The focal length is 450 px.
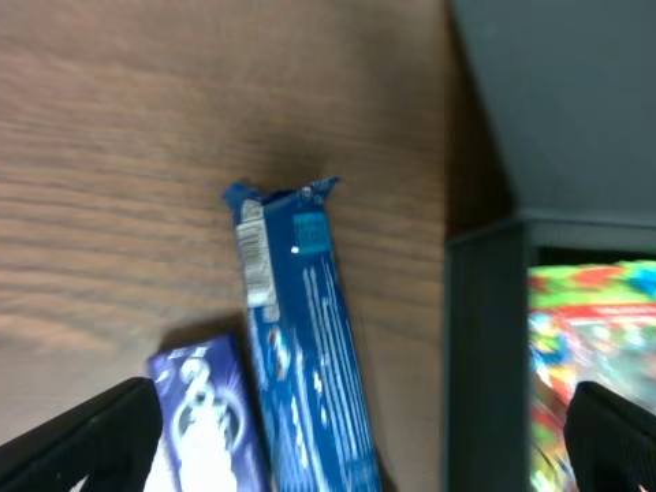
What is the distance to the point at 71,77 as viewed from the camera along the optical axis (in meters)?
0.23

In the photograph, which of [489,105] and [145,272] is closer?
[489,105]

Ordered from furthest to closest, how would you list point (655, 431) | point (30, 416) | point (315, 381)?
1. point (30, 416)
2. point (315, 381)
3. point (655, 431)

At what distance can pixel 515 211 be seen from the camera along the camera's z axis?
17.0cm

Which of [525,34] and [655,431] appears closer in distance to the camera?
[655,431]

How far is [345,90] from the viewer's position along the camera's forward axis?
0.816 ft

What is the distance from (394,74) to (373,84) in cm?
1.4

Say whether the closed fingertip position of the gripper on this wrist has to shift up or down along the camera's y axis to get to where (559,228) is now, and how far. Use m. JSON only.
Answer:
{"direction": "up", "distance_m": 0.041}

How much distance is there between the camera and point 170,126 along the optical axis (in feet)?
0.77

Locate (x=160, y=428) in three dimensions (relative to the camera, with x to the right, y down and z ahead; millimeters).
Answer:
(-37, 41, 102)

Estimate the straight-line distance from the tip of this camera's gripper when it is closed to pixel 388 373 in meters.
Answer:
0.14

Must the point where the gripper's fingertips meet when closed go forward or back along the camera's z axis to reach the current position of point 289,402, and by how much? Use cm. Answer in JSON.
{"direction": "forward", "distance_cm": 9.5}

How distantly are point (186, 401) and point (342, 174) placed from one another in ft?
0.45

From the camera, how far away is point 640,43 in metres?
0.25

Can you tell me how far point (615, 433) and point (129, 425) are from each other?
3.53 inches

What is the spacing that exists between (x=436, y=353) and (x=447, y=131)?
126 mm

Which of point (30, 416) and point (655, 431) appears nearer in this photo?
point (655, 431)

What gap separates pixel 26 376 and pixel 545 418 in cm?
24.3

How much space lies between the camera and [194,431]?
198mm

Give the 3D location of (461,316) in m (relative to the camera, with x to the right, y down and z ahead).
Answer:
(0.069, 0.036, 0.225)

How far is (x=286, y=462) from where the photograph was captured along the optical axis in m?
0.19

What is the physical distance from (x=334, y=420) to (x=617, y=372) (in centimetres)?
15.6

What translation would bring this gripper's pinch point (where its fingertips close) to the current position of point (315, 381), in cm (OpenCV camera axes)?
(-1.1, 2.4, 9.4)

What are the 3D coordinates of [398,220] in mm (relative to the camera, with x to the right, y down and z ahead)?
(39, -14, 244)

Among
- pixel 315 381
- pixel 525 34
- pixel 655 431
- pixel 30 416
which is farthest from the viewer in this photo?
pixel 525 34

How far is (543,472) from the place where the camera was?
7.35 inches

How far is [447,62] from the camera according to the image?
25.8 centimetres
